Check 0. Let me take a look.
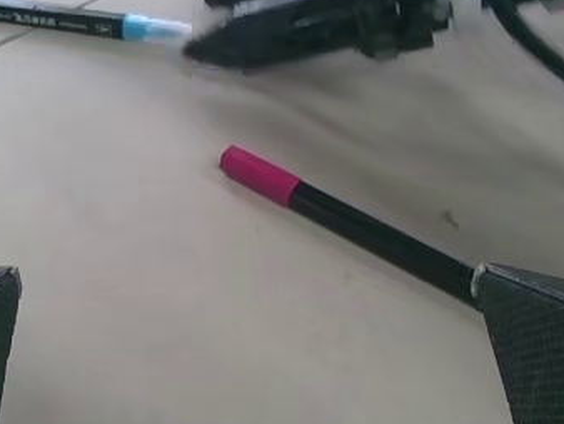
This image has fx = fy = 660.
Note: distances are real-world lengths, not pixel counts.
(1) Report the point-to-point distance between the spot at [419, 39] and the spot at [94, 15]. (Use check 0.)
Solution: approximately 5.7 in
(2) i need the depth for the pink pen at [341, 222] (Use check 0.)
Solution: approximately 9.2 in
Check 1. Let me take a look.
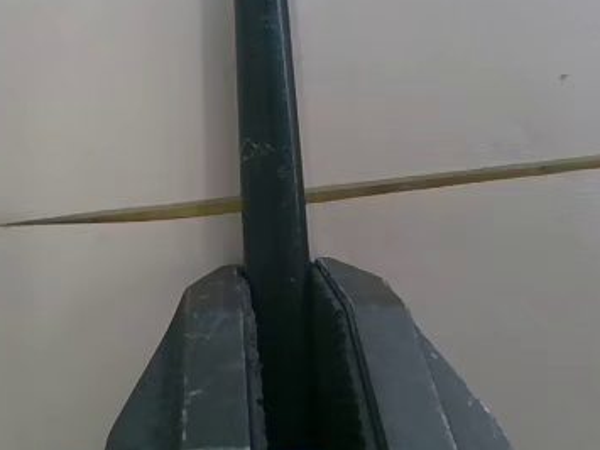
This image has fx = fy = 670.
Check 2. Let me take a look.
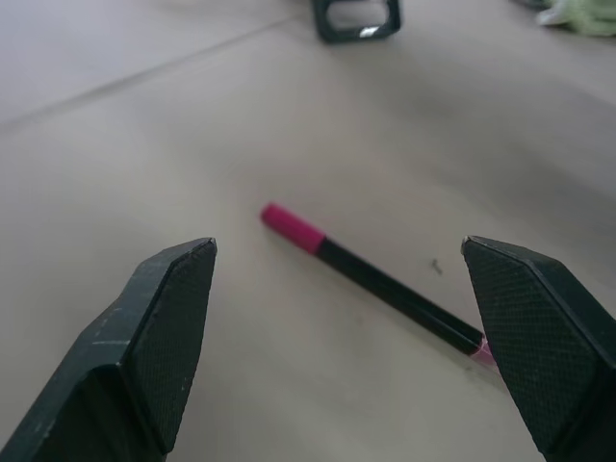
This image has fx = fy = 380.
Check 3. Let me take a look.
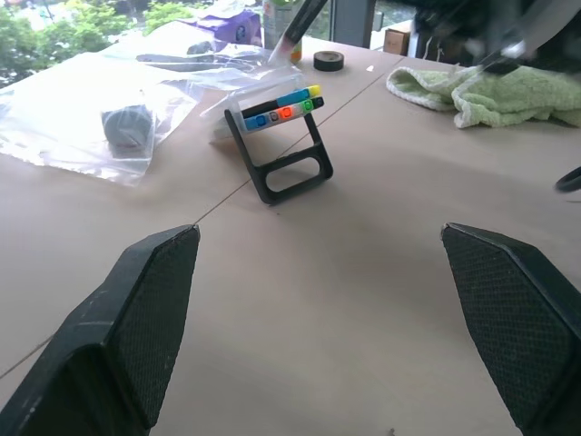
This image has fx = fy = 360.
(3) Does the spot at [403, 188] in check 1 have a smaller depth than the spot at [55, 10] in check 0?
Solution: yes
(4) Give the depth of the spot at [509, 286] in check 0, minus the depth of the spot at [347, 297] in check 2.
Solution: -2.6 in
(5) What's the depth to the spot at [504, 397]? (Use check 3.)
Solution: approximately 2.8 in
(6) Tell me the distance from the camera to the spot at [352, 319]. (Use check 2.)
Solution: approximately 6.2 in
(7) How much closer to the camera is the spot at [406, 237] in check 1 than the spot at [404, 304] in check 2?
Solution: 2.1 in
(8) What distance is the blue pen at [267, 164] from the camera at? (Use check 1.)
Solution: approximately 3.9 in
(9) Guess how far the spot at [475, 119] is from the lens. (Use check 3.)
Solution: approximately 17.3 in
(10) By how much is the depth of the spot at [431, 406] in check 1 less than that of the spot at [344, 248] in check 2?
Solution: 4.2 in
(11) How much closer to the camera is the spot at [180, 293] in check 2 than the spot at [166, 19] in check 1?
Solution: 1.9 in
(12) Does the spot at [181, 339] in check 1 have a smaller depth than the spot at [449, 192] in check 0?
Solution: yes
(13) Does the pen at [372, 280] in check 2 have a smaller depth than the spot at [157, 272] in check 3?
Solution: no
